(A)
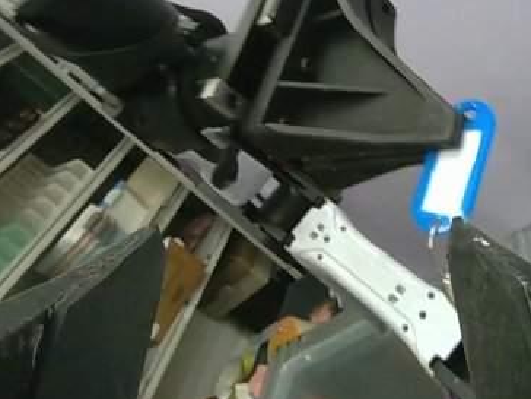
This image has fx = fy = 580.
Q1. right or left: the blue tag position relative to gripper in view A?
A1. Right.

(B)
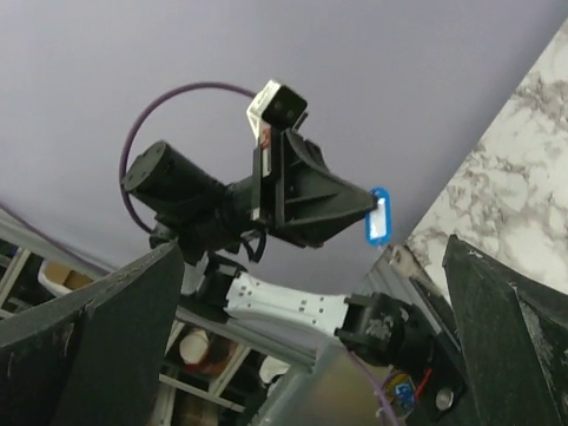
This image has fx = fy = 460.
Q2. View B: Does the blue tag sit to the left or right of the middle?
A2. Right.

